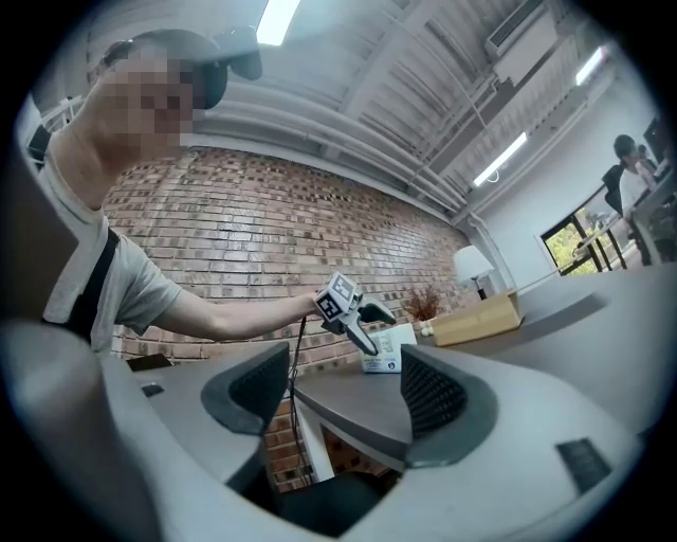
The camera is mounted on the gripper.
How much more distant from the viewpoint is the point at column 303, row 347 than the point at column 349, row 396?
40.3 centimeters

Where along the depth axis is the pack at column 382, row 346, counting from the camera?
31.5 centimeters

I want to know how far the point at column 455, row 275 is from the camera.
173.1 centimeters

How far is the point at column 336, row 393 located from the point at column 286, row 254?
70.0 centimeters

quick check: the point at column 333, row 351 or the point at column 336, row 393 closer to cam?
the point at column 336, row 393

Between the pack at column 382, row 346 and the point at column 403, row 409, what's the distance?
18.0 centimeters

Measure the straight-line distance from the point at column 333, row 351 to the point at column 455, row 275.
182.5 centimeters

